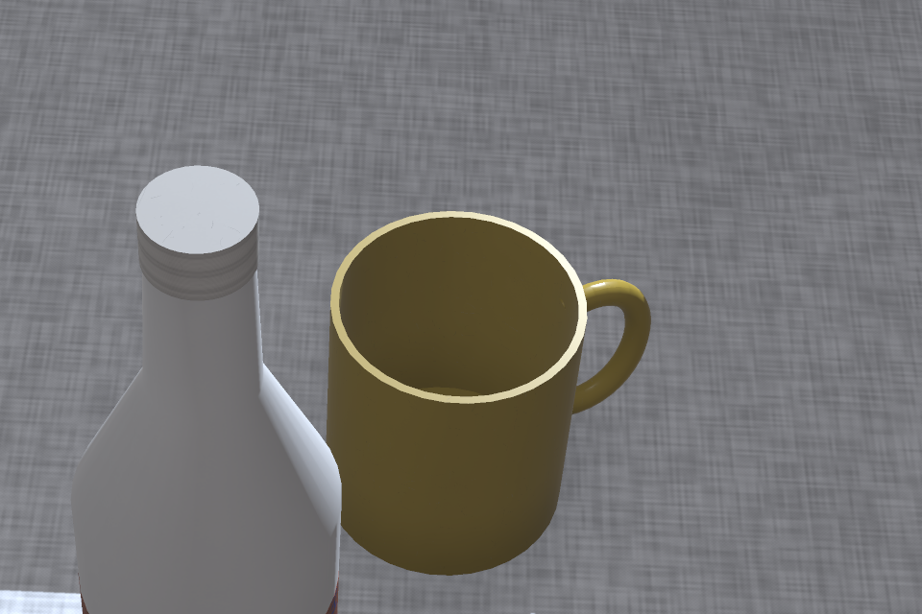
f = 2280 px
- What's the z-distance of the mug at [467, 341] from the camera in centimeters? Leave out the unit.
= 88.8
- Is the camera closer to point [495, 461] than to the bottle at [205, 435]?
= No
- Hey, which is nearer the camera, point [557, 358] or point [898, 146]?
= point [557, 358]
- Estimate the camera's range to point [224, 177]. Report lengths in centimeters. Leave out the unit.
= 56.5
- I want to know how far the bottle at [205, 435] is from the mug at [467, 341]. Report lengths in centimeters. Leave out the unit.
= 30.1
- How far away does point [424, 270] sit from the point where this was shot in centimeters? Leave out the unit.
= 85.7
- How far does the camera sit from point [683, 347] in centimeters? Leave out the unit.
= 93.8
